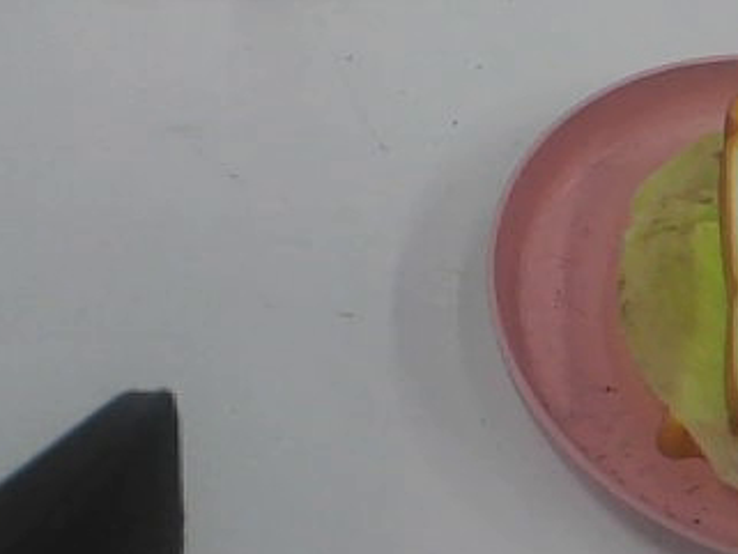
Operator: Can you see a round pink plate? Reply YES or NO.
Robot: YES.
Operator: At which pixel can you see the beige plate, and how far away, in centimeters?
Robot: Not in frame.
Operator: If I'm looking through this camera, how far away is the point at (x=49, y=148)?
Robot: 48.4 centimeters.
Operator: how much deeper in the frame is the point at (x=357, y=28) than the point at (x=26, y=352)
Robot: 8.3 centimeters.
